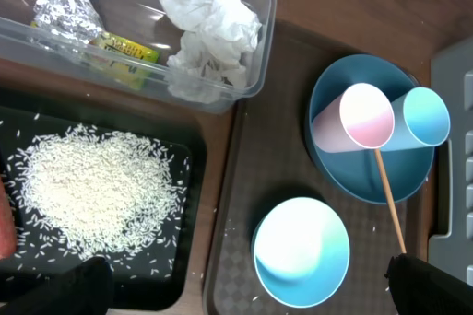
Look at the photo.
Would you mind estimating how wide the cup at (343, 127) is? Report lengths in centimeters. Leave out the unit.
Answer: 9.5
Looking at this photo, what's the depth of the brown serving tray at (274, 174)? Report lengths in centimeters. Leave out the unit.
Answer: 38.5
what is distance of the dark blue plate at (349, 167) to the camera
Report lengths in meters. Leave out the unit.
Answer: 0.421
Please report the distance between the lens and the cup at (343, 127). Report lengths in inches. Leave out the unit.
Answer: 12.9
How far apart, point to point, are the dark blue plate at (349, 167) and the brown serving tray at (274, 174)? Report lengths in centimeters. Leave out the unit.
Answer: 11.6
